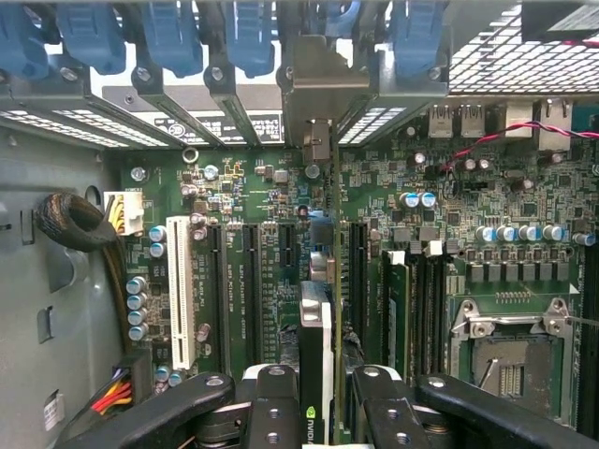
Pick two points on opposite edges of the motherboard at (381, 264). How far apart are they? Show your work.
Real size ≈ 27.5 cm
Edge pixels: (126, 240), (582, 283)
Size in pixels = √((582 - 126)² + (283 - 240)²) = 458 px
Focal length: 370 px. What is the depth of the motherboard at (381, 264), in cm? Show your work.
Distance = focal length × real size / size in pixels = 370 × 27.5 / 458 = 22.2 cm
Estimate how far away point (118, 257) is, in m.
0.208
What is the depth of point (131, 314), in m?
0.209
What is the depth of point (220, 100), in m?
0.112
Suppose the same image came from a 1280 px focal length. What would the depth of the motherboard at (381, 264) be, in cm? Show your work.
Distance = focal length × real size / size in pixels = 1280 × 27.5 / 458 = 76.9 cm
